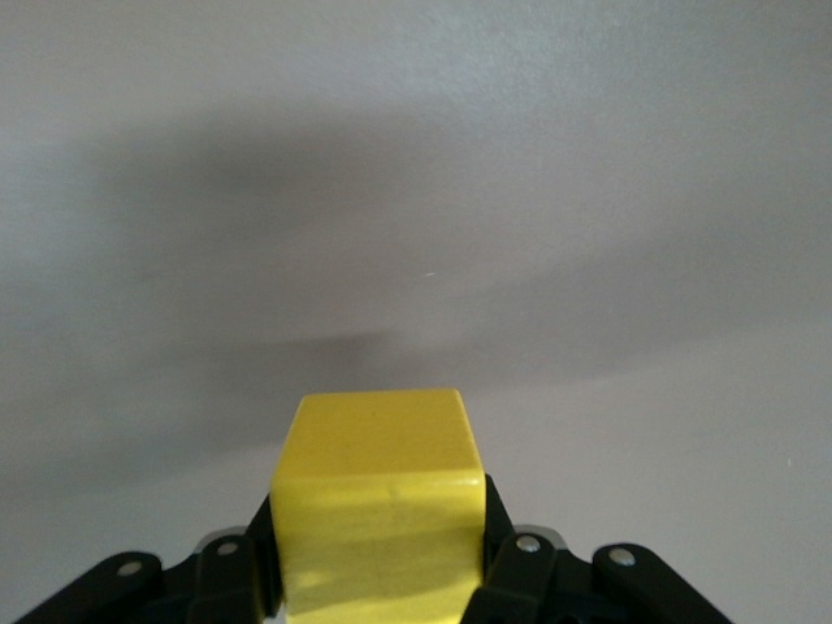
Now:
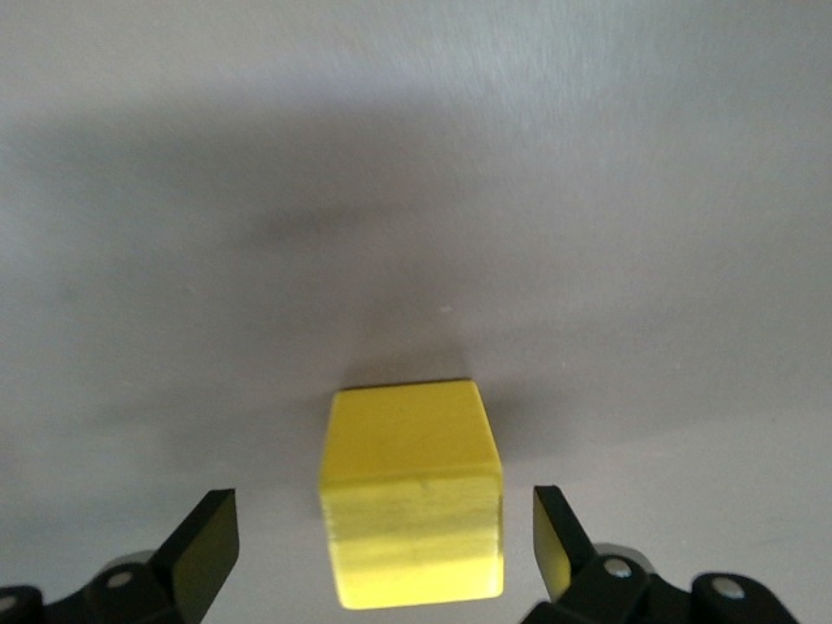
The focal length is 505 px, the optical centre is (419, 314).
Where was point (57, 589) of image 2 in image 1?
[138, 508]
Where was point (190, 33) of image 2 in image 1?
[241, 80]
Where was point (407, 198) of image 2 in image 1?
[400, 192]
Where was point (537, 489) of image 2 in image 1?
on the gripper
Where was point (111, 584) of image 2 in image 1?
on the gripper
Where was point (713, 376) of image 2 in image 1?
[636, 319]
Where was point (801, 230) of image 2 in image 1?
[691, 206]
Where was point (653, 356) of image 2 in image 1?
[589, 305]
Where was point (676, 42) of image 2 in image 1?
[587, 74]
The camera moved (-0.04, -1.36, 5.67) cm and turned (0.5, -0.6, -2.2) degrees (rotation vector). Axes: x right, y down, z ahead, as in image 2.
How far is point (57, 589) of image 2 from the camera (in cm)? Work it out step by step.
Same point in image 1: (138, 508)
Lens distortion: small
With the camera's turn undone = (138, 508) rotated by (-0.5, 0.6, 2.2) degrees = (137, 501)
Disparity in y = 501 - 589 = -88 px
Pixels from centre = 501 - 314 = 187 px
Depth = (focal length × move down - pixels from centre × move ahead) / disparity = (505 × (-1.36) - 187 × 5.67) / (-88) = (-686.8 - 1060.29) / (-88) = -1747.09 / (-88) = 19.9 cm
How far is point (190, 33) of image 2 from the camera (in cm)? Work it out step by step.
Same point in image 1: (241, 80)
Lens distortion: small
With the camera's turn undone = (241, 80) rotated by (-0.5, 0.6, 2.2) degrees = (257, 80)
Disparity in x = 257 - 190 = 67 px
Pixels from centre = 257 - 419 = -162 px
Depth = (focal length × move right - pixels from centre × move ahead) / disparity = (505 × (-0.04) - (-162) × 5.67) / 67 = (-20.2 - (-918.54)) / 67 = 898.34 / 67 = 13.4 cm
